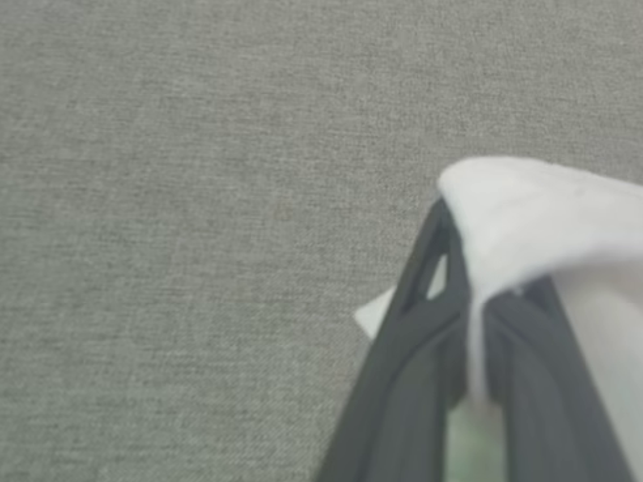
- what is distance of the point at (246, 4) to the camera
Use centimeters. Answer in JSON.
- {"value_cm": 26.6}
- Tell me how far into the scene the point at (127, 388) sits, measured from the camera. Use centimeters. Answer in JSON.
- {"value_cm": 17.9}
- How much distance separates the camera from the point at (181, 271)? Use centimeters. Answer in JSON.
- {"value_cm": 19.6}
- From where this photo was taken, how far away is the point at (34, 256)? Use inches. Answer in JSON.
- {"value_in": 7.9}
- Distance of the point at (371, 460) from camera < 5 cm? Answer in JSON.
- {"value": false}
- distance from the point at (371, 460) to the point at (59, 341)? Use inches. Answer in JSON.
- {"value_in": 5.5}
